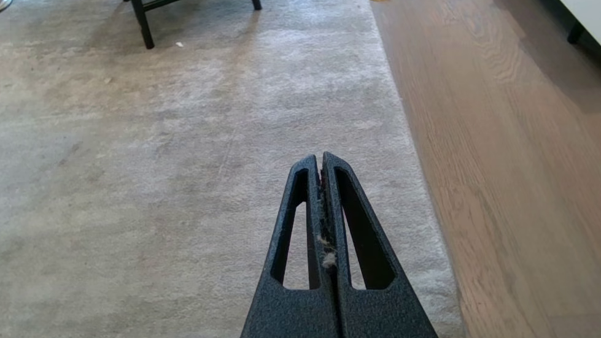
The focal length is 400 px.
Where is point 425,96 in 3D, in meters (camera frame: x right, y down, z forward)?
(0.328, -0.191, 1.074)

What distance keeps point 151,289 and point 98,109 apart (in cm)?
60.6

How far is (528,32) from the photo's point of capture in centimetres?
122.3

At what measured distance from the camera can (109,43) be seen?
4.369 feet

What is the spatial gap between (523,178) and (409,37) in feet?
1.87

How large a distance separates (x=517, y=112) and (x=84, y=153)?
1.10m

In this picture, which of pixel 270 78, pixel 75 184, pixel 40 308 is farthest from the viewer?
pixel 270 78

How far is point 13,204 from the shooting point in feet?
3.02

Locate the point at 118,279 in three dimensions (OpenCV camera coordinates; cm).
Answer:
(-37.0, 22.5, 78.5)

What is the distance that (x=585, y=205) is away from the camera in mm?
833

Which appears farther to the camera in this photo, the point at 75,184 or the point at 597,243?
the point at 75,184

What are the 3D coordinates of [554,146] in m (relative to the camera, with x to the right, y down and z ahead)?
(0.581, -0.050, 0.938)

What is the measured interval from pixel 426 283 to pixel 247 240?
360mm

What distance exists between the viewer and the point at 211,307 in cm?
73.8

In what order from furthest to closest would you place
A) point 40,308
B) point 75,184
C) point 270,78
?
1. point 270,78
2. point 75,184
3. point 40,308

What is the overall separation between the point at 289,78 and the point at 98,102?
1.828 ft

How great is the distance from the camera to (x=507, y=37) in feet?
3.99

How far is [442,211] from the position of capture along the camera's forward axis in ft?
2.78

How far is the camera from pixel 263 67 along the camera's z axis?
1.19 metres

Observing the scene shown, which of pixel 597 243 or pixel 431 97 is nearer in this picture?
pixel 597 243

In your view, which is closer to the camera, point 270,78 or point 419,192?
point 419,192

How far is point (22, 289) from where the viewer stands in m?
0.78

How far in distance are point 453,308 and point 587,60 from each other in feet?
2.83
